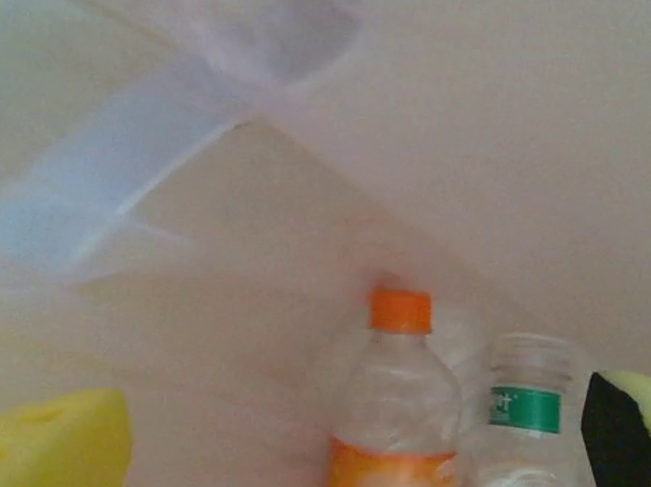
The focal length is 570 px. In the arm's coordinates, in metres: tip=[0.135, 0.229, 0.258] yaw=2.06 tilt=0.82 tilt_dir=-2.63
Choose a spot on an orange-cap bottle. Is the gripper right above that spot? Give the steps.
Orange-cap bottle: at (390, 486)
Where the gripper would land: (365, 407)
Gap right in the image ~ 0.007 m
Gap up in the image ~ -0.022 m
Image right, in the arm's axes = (cos(yaw), sin(yaw)) = (cos(2.06), sin(2.06)) = (-0.470, 0.883)
Image up, in the arm's axes = (-sin(yaw), cos(yaw)) = (-0.883, -0.470)
Move = gap right * image right + gap up * image up = 0.007 * (-0.470, 0.883) + (-0.022) * (-0.883, -0.470) = (0.016, 0.017) m
Target = tip + move = (0.135, 0.229) + (0.016, 0.017) = (0.151, 0.246) m
Distance to move = sqrt(0.016**2 + 0.017**2) = 0.023 m
Lined up (within 0.02 m)? 0.023 >= 0.02, so no
